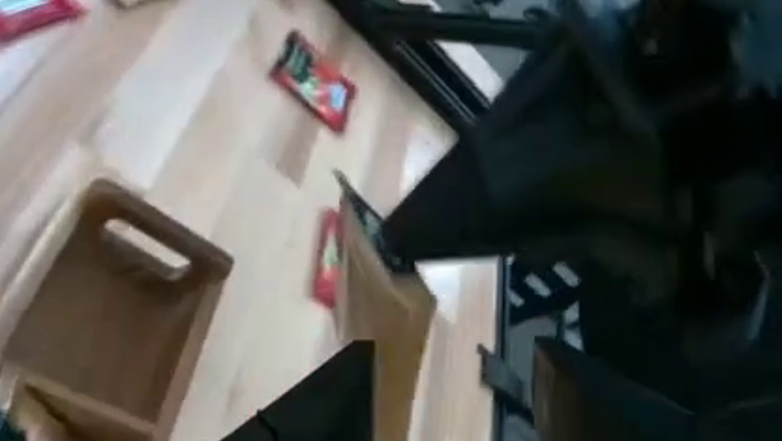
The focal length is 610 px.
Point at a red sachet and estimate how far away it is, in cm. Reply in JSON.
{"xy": [306, 72], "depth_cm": 48.4}
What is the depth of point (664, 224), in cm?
14.9
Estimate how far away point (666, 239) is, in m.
0.154
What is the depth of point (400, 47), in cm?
58.8
